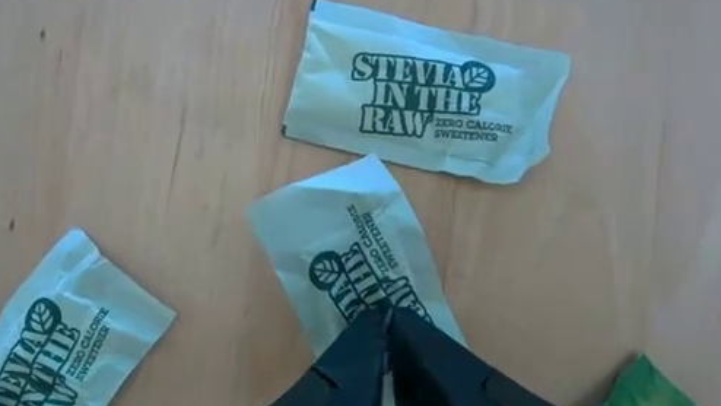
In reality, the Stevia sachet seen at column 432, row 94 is 3.2 centimetres wide.
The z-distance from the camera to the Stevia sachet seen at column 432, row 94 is 10.9 centimetres.
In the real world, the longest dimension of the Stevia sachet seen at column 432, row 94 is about 6.0 centimetres.
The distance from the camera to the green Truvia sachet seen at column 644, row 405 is 10.6 centimetres.
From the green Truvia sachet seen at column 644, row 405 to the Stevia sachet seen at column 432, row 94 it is 8.6 centimetres.
